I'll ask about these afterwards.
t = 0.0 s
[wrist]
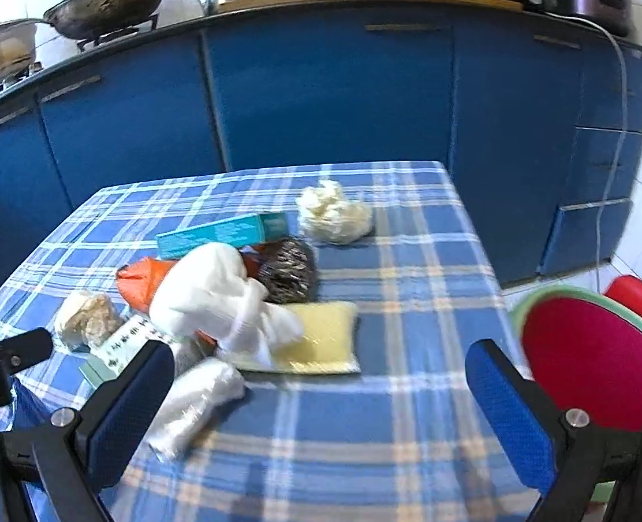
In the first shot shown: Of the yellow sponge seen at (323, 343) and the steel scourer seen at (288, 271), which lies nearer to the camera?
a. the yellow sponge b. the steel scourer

a

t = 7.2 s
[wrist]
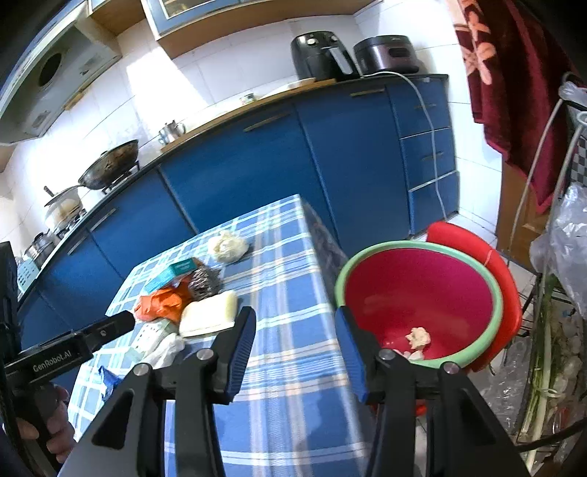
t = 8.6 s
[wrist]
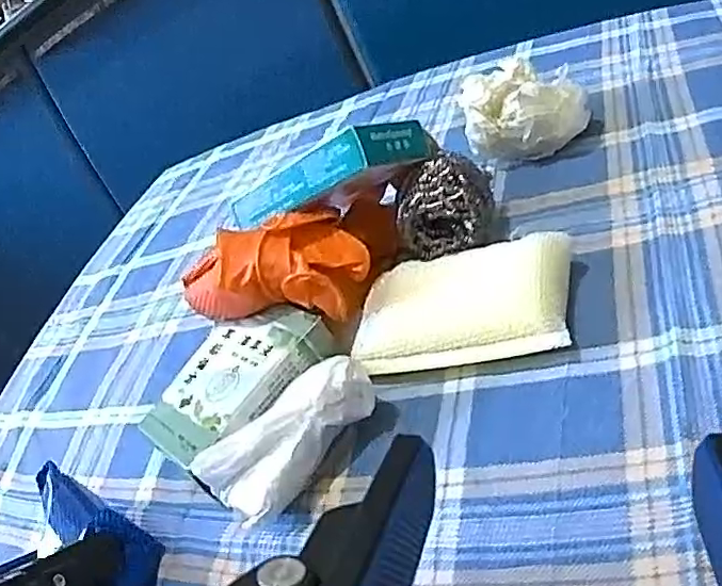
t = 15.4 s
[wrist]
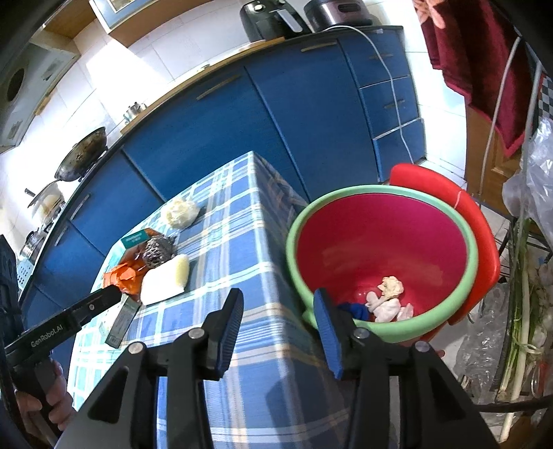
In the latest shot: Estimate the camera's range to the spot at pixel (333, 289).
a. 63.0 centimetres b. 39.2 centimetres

b

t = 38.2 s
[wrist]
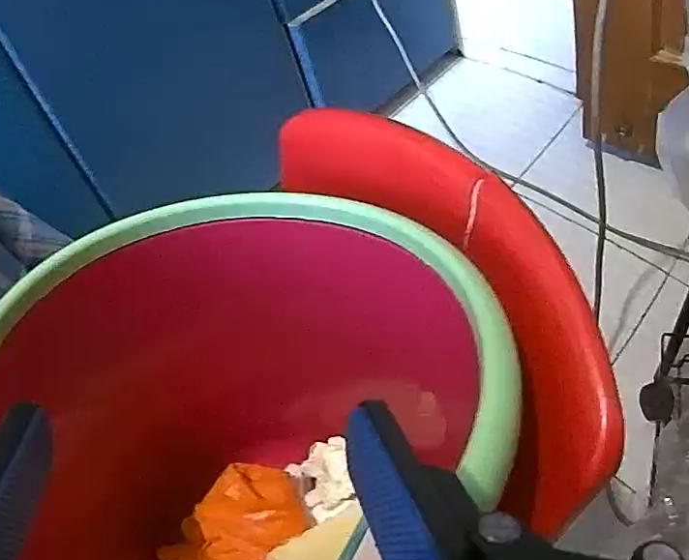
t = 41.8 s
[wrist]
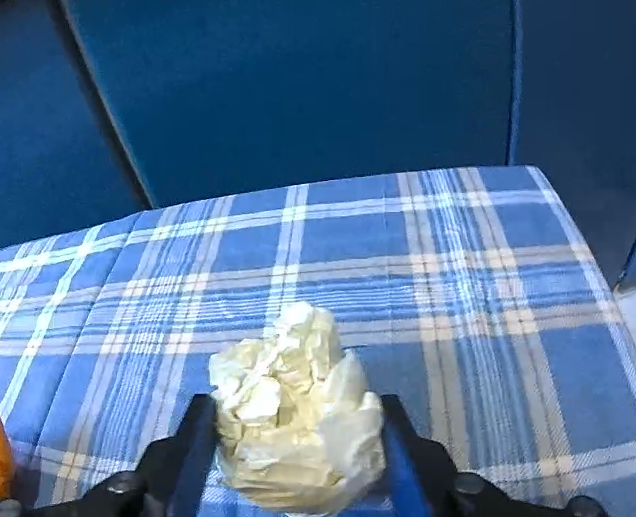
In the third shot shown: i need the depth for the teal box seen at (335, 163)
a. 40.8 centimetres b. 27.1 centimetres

b

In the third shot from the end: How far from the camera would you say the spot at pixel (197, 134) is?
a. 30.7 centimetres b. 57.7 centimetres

b

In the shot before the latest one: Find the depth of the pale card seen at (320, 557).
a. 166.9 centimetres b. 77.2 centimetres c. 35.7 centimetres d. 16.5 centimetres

c

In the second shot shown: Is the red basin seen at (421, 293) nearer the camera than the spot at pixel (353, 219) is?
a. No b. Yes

b

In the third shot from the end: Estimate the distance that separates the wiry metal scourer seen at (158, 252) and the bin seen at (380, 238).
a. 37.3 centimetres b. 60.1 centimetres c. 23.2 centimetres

a

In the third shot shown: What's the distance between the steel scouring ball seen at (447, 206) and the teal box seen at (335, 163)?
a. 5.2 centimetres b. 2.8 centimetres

a

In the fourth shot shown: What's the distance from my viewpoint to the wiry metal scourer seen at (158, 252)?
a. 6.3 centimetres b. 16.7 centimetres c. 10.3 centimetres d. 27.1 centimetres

d

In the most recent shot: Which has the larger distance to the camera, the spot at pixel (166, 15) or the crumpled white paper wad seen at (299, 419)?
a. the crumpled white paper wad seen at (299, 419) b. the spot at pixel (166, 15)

b

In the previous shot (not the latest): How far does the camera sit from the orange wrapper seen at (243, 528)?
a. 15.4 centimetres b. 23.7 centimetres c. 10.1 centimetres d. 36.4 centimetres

d

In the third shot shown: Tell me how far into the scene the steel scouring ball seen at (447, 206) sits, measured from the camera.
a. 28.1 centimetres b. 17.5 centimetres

a

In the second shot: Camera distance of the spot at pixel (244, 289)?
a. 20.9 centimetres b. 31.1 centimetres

b

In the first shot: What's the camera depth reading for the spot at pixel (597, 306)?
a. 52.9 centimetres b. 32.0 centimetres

b

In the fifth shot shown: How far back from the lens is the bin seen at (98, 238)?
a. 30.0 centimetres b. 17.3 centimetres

a

